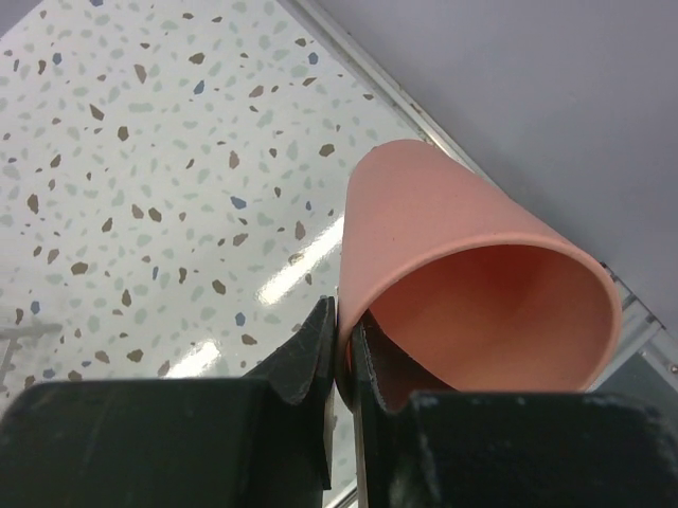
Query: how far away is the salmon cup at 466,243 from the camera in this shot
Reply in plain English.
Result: I'd say 4.1 inches.
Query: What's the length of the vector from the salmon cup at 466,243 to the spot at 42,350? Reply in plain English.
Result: Looks like 22.4 inches.
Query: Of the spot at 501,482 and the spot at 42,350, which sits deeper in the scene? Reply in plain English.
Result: The spot at 42,350, it's more distant.
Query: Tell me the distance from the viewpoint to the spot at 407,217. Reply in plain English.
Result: The depth is 5.2 inches.
